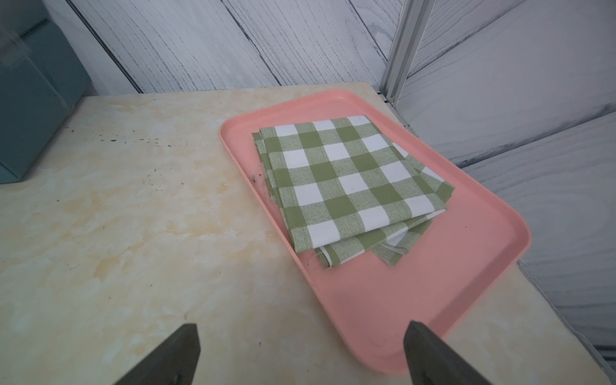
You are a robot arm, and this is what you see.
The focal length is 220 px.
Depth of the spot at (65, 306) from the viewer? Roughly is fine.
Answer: About 6 in from the camera.
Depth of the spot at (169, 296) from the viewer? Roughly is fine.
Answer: About 6 in from the camera.
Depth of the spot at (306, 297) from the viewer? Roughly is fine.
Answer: About 7 in from the camera.
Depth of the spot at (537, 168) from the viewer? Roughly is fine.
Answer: About 9 in from the camera.
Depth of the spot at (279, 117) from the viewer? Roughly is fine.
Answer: About 12 in from the camera.
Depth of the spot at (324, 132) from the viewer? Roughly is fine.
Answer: About 10 in from the camera.
